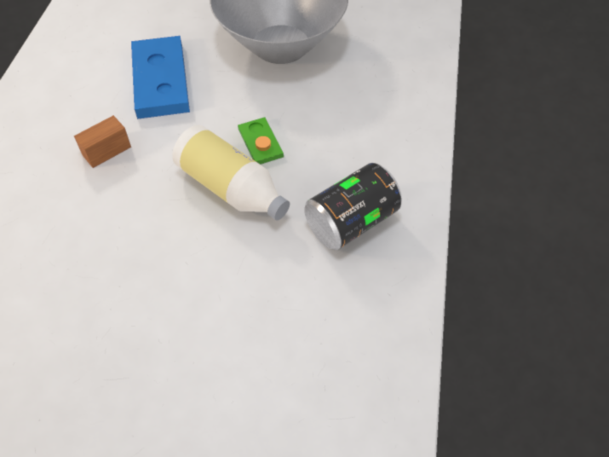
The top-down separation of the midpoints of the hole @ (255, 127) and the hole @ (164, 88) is 16cm.
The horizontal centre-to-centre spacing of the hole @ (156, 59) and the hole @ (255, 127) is 21cm.
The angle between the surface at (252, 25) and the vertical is 37°.
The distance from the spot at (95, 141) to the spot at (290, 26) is 40cm.
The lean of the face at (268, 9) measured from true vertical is 37°.
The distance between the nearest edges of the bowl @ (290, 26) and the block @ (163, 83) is 8cm.
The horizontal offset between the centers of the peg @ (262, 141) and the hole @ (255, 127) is 4cm.
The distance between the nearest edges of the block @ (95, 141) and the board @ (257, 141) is 16cm.
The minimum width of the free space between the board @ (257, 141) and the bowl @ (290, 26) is 10cm.
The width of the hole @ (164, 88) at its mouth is 2cm.
